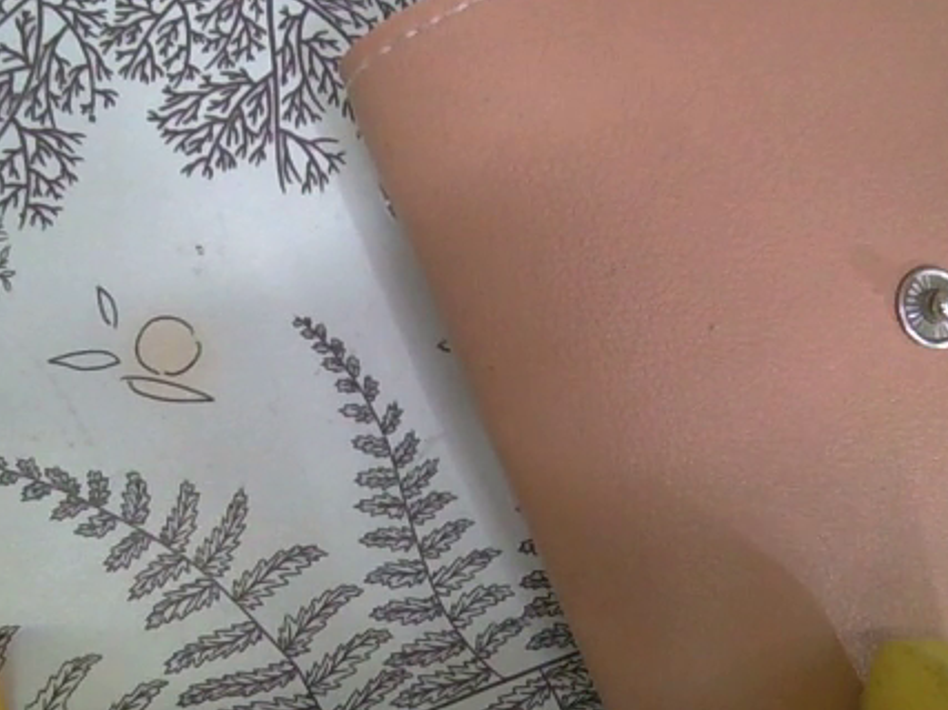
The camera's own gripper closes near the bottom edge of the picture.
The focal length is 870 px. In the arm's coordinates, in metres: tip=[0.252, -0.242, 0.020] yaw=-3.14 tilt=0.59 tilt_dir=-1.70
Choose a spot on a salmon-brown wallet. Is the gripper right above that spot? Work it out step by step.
Salmon-brown wallet: pixel (678, 143)
Going straight down, the gripper lands at: (427, 679)
Gap right in the picture: about 0.026 m
Gap up in the picture: about 0.058 m
Picture right, in the arm's axes = (cos(yaw), sin(yaw)) = (cos(-3.14), sin(-3.14)) = (-1.000, -0.002)
Picture up, in the arm's axes = (-sin(yaw), cos(yaw)) = (0.002, -1.000)
Move = gap right * picture right + gap up * picture up = 0.026 * (-1.000, -0.002) + 0.058 * (0.002, -1.000) = (-0.026, -0.058) m
Goal = tip + move = (0.252, -0.242) + (-0.026, -0.058) = (0.226, -0.300) m
Distance to move = sqrt((-0.026)^2 + (-0.058)^2) = 0.064 m
Lined up (within 0.02 m)? 0.064 >= 0.02, so no
